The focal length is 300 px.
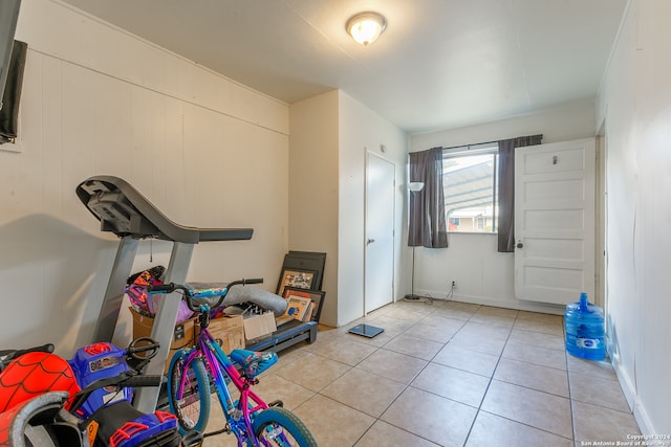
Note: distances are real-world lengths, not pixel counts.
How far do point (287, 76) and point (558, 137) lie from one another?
3.62 meters

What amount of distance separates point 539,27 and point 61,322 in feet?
13.9

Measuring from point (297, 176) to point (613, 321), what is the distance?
11.6ft

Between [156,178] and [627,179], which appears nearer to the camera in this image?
[627,179]

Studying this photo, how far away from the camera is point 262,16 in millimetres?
2240

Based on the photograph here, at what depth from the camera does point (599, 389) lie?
2213 mm

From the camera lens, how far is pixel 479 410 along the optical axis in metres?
1.98

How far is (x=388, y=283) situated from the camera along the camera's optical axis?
14.9 feet

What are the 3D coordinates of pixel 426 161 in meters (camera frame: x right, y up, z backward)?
(1.48, 1.01, -4.85)

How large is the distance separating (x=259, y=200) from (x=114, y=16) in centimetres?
198

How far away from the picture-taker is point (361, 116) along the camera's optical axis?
3887 millimetres

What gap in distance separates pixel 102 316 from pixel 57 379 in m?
1.10

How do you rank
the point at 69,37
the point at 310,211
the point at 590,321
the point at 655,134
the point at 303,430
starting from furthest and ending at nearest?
the point at 310,211
the point at 590,321
the point at 69,37
the point at 655,134
the point at 303,430

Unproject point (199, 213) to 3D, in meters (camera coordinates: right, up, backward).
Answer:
(-1.34, 0.10, -2.93)

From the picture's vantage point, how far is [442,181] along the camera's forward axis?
15.6ft

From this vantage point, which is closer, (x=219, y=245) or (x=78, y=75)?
(x=78, y=75)

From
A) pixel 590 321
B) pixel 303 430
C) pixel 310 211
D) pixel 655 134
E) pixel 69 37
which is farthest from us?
pixel 310 211

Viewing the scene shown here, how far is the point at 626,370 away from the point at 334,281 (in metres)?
2.55

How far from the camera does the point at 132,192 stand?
1.60m

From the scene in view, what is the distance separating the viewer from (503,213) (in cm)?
426

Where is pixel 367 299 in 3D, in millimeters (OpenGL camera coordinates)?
(433, -1036, -4012)

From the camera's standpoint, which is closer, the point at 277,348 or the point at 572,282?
the point at 277,348

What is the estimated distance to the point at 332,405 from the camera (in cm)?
201
